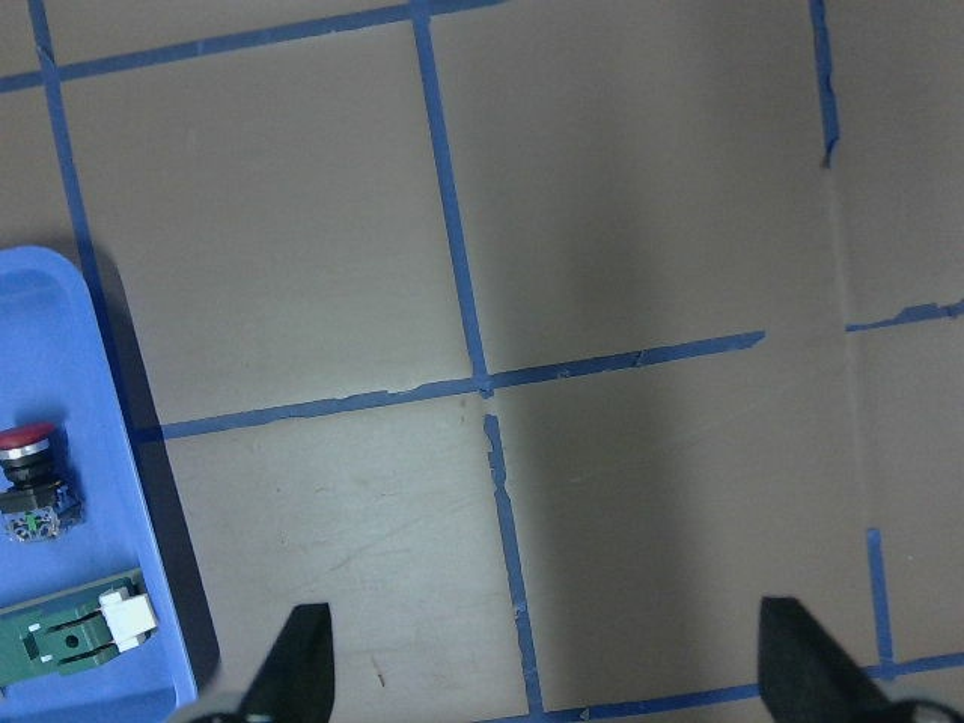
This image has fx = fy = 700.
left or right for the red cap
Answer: left
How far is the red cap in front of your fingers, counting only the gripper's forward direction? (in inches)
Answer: 10.8
